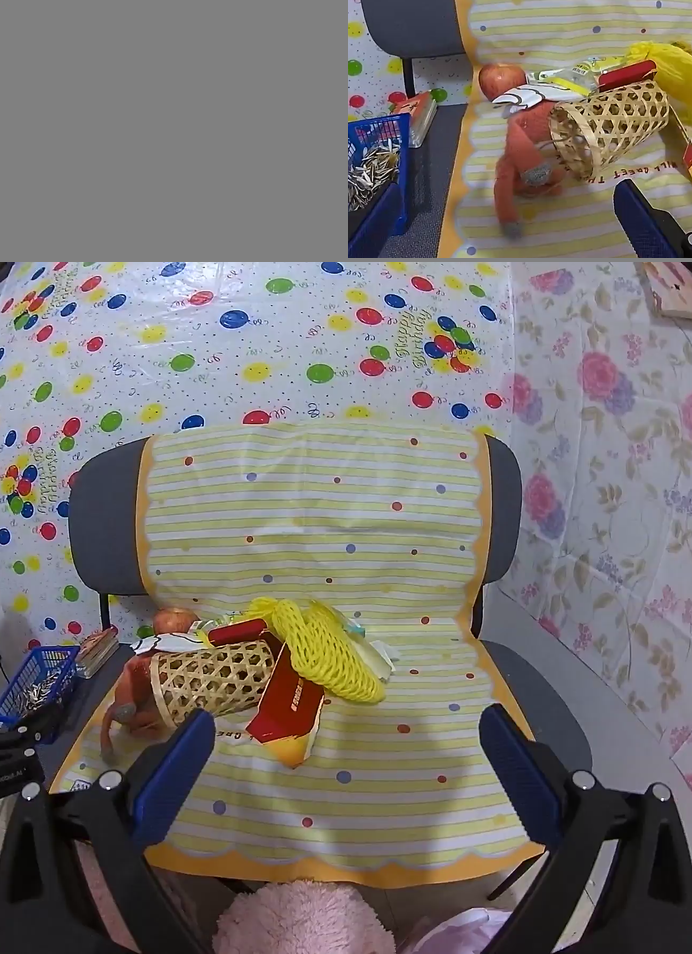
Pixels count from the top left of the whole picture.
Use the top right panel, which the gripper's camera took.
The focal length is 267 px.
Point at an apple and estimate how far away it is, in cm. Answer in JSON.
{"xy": [498, 78], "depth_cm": 42.5}
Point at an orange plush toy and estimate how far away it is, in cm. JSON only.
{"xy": [526, 143], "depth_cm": 26.5}
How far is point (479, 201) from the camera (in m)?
0.289
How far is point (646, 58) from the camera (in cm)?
29.8
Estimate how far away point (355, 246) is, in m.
0.066
